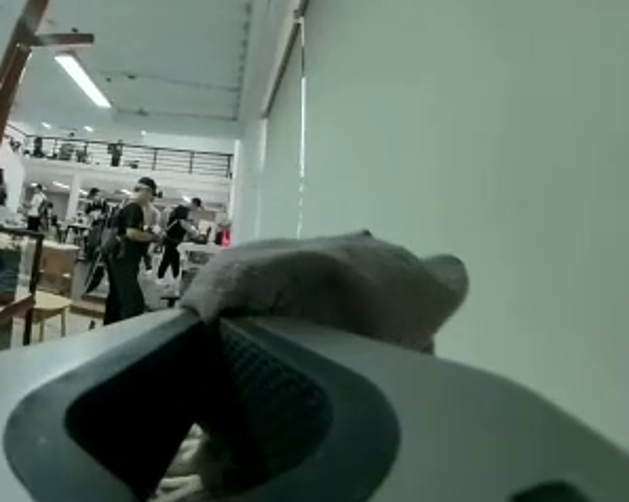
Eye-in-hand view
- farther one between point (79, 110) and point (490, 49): point (79, 110)
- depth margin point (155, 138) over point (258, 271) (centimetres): 317.5
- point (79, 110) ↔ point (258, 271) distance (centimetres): 398.0
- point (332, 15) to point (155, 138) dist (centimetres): 297.9
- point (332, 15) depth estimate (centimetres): 111.2
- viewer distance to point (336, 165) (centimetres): 113.4
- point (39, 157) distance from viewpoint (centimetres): 283.7
